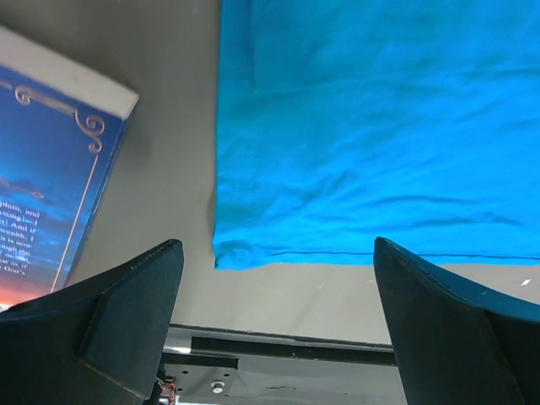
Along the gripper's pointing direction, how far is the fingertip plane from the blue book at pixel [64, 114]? about 1.1in
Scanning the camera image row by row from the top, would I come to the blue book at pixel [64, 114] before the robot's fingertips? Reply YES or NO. YES
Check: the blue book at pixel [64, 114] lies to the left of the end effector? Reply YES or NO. YES
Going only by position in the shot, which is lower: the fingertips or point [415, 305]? point [415, 305]
